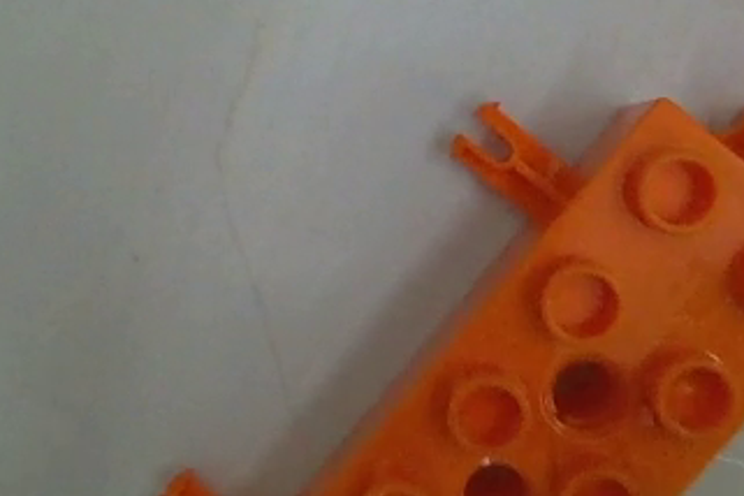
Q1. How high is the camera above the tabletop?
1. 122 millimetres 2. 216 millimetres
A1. 1.

